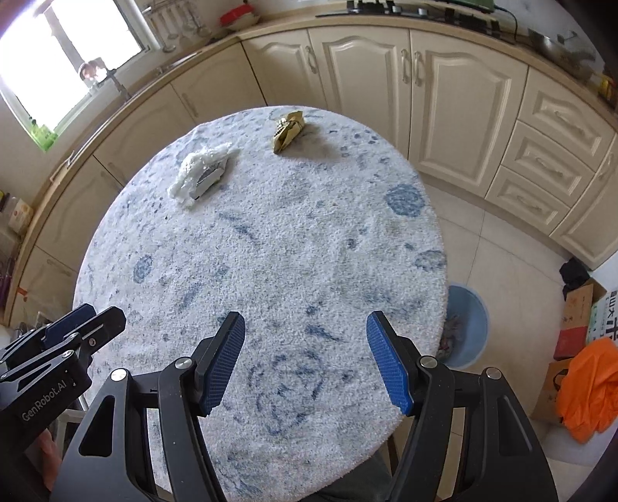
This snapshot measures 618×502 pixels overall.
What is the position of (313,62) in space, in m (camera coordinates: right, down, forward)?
(0.040, -0.803, 0.764)

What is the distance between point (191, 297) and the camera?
0.693 feet

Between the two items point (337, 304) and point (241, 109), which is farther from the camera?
point (241, 109)

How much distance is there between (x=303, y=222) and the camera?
218mm

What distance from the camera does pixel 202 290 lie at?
211 mm

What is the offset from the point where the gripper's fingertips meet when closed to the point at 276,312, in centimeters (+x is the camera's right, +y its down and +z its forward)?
(-2.3, 1.0, 5.4)

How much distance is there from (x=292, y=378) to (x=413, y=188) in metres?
0.197

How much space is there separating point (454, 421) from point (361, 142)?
2.995 ft

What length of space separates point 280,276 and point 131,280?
8.19 inches

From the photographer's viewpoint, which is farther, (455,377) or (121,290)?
(121,290)

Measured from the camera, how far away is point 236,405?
0.504 feet

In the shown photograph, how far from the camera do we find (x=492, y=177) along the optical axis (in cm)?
71.0

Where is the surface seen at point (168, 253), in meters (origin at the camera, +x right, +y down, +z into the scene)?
(-0.157, 0.000, 0.247)

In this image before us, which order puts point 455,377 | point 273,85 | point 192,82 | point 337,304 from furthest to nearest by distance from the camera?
point 273,85 → point 192,82 → point 337,304 → point 455,377

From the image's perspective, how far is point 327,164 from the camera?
0.247m

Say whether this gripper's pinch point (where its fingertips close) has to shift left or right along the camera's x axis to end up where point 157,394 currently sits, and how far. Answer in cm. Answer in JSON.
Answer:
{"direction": "left", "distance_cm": 5.1}

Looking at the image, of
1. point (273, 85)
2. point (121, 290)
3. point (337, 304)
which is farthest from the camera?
point (273, 85)

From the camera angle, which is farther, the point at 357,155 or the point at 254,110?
the point at 254,110

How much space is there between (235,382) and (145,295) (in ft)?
0.506

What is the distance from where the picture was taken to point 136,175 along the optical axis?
0.380 m

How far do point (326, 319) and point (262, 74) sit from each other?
126.4cm

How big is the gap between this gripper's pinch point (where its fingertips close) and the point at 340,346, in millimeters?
49

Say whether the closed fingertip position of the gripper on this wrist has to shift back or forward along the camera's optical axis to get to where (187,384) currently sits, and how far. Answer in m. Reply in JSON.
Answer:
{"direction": "back", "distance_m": 0.063}

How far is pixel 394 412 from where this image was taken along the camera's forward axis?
12.7 centimetres

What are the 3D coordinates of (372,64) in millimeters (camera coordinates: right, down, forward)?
(255, -697, 644)

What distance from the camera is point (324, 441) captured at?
0.128 meters

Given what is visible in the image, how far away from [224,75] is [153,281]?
108.2 cm
